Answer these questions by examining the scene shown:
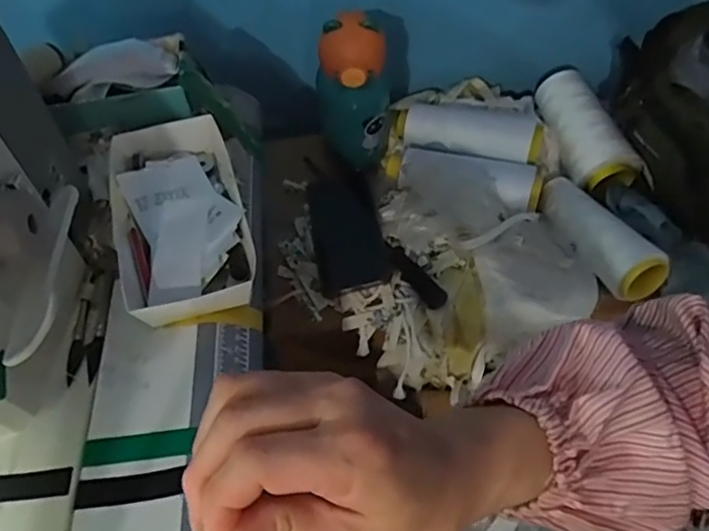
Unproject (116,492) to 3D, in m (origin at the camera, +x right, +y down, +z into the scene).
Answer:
(-0.147, 0.140, 0.376)

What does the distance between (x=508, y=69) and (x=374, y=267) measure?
15.99 inches

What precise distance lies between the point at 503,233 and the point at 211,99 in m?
0.35

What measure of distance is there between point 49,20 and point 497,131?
1.798 feet

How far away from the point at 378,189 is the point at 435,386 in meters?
0.26

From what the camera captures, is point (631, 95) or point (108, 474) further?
point (631, 95)

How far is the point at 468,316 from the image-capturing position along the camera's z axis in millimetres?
653

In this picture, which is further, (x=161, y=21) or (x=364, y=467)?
(x=161, y=21)

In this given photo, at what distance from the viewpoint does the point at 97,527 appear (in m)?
0.36

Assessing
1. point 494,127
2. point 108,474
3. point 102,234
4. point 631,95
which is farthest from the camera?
point 494,127

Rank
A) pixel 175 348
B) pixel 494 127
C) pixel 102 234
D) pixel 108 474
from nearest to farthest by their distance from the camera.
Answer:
1. pixel 108 474
2. pixel 175 348
3. pixel 102 234
4. pixel 494 127

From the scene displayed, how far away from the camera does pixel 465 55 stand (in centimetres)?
88.2

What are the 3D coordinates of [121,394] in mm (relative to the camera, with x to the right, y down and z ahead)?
(-159, 88, 418)

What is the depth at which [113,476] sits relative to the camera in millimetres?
382

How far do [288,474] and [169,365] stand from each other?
0.787ft

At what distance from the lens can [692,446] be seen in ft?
0.99

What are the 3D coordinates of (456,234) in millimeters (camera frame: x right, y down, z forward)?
(115, -35, 694)

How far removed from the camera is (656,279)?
0.63m

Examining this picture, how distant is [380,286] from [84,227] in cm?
30.7

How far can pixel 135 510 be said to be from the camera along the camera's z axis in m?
0.37

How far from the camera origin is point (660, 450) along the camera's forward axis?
293mm

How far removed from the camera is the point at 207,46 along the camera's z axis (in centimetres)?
75.2

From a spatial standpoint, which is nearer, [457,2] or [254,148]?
[254,148]
